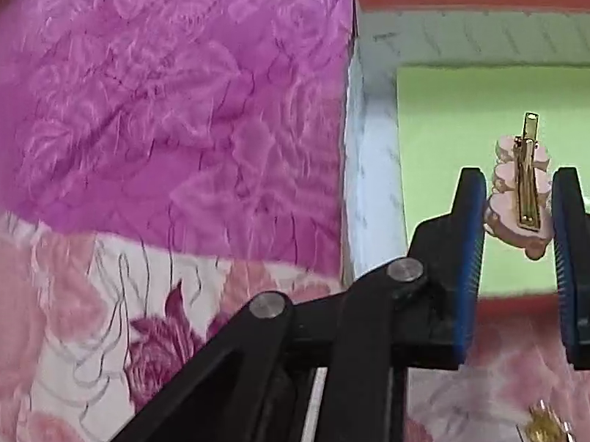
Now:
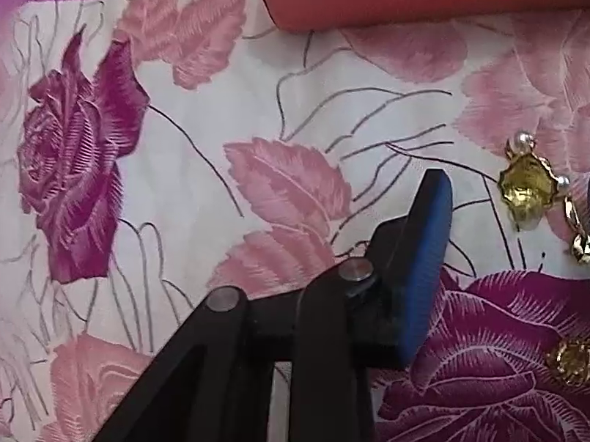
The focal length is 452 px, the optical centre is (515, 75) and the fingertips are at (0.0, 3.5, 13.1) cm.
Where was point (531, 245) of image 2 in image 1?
out of view
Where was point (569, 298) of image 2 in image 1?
out of view
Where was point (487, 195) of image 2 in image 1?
[519, 437]
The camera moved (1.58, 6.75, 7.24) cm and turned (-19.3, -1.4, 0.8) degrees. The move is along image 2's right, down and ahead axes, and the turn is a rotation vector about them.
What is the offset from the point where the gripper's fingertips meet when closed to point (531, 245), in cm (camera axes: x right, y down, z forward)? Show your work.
In image 1: out of view, so can't triangulate
Estimated depth ≈ 12.1 cm
Right of the camera ≈ 0.4 cm
Down from the camera ≈ 4.8 cm
From the fingertips = (right, down, depth) − fingertips = (0.4, 4.8, 12.1) − (0.0, 3.5, 13.1) = (0.4, 1.3, -1.0) cm
Would closing now pinch that exact spot? maybe
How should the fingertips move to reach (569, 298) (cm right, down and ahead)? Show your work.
In image 1: out of view, so can't triangulate
Estimated depth ≈ 11.5 cm
Right of the camera ≈ 1.5 cm
Down from the camera ≈ 6.3 cm
From the fingertips = (right, down, depth) − fingertips = (1.5, 6.3, 11.5) − (0.0, 3.5, 13.1) = (1.5, 2.8, -1.6) cm
Would closing now pinch that exact spot? no
